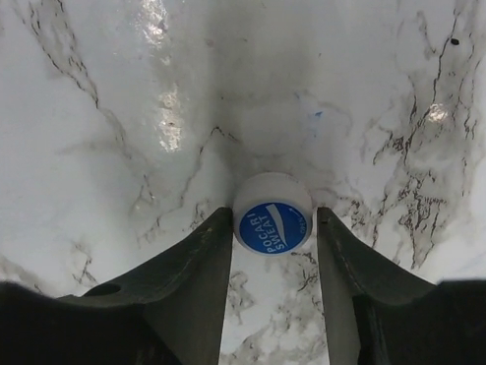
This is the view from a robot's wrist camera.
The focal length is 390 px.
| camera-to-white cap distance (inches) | 5 |
